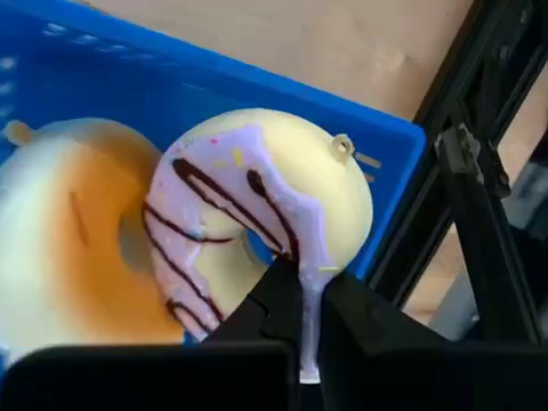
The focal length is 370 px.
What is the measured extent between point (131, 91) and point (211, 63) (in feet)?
0.150

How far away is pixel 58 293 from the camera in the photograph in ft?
0.296

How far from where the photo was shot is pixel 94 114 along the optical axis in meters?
0.135

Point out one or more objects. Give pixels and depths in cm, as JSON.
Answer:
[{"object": "small blue bin", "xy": [33, 69], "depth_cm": 11.8}, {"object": "orange donut", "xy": [57, 263], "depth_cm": 9.1}]

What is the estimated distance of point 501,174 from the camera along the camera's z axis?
20.1 cm

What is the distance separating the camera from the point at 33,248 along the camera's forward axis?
8.9cm

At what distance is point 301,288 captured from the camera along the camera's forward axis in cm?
8.1

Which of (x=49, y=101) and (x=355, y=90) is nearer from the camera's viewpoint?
(x=49, y=101)

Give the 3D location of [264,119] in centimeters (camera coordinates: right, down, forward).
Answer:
(-0.2, -2.1, 9.1)

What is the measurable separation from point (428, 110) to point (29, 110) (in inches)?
8.26

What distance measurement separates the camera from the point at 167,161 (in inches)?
4.14

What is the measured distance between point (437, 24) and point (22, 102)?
0.211 metres

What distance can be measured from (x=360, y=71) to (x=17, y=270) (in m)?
0.177

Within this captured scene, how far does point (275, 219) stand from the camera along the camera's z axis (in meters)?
0.091

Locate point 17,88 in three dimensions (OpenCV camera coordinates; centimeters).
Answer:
(-8.1, -3.7, 11.5)

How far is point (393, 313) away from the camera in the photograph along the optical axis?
68 millimetres

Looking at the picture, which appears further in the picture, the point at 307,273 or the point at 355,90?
the point at 355,90
